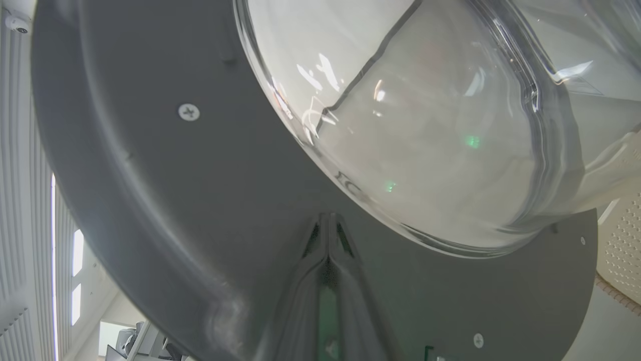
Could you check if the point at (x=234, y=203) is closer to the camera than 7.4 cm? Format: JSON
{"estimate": false}

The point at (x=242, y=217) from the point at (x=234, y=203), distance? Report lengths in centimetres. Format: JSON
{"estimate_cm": 0.7}

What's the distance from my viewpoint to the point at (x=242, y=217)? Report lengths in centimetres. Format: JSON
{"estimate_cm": 10.4}

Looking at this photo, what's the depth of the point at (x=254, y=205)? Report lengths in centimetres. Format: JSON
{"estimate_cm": 10.5}

